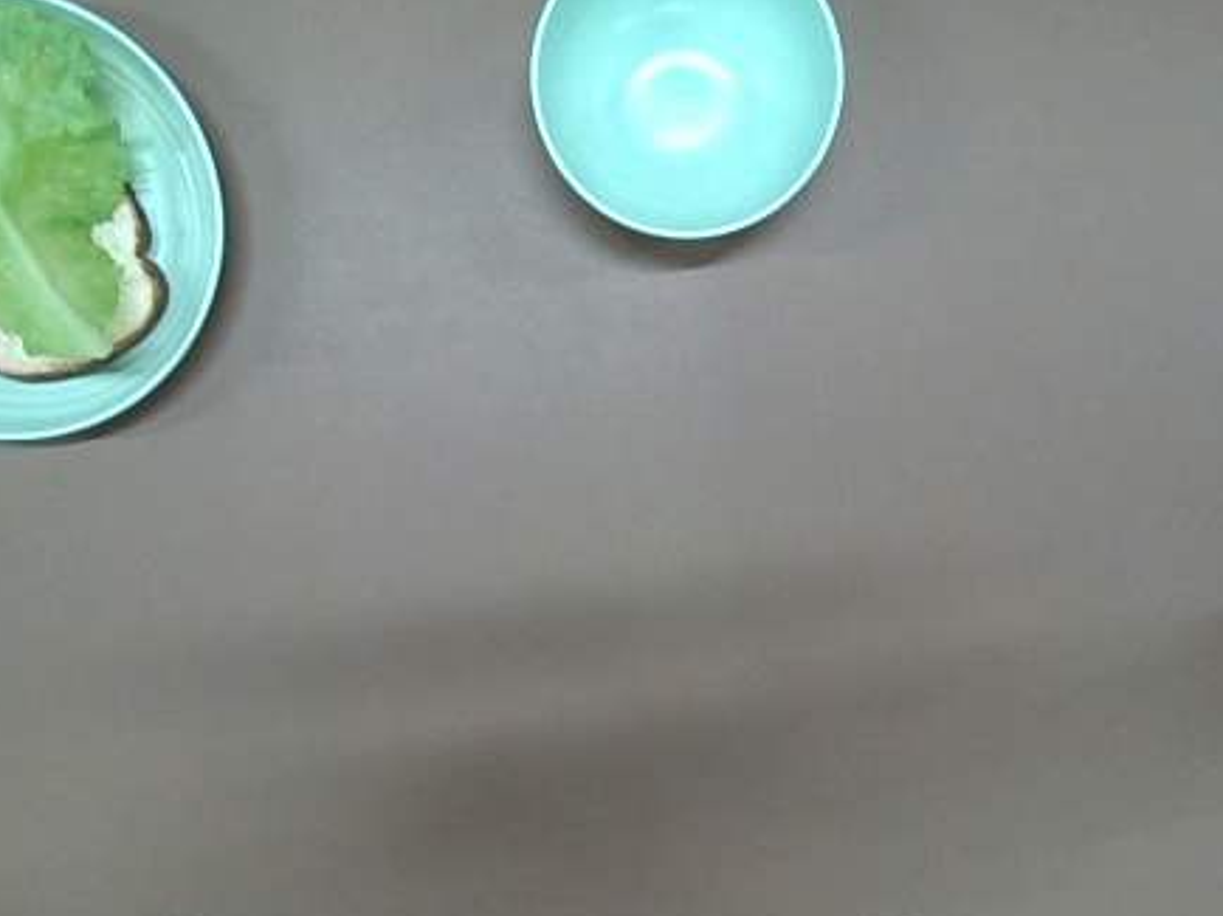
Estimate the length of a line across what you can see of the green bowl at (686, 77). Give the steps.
Actual span ≈ 13.7 cm
Edges: (531, 76), (843, 76)
Apparent span = 843 - 531 = 312 px
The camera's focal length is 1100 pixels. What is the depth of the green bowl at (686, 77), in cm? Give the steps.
Distance = focal length × actual span / apparent span = 1100 × 13.7 / 312 = 48.3 cm
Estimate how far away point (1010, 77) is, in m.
0.527
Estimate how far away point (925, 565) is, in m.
0.557
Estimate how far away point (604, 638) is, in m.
0.554
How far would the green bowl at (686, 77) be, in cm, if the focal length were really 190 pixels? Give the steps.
Distance = focal length × actual span / apparent span = 190 × 13.7 / 312 = 8.3 cm
